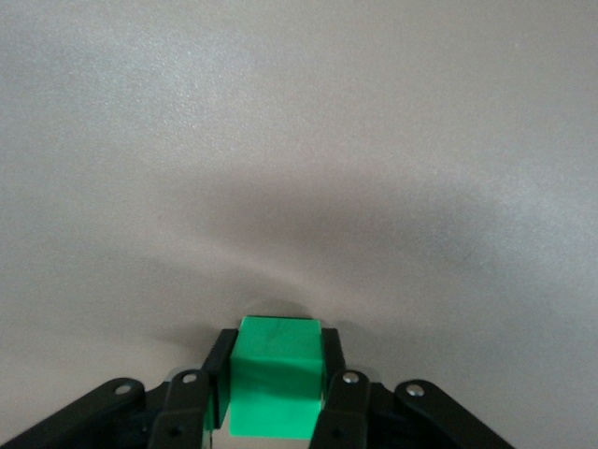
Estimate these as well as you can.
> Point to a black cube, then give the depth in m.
Black cube not found
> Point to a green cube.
column 274, row 389
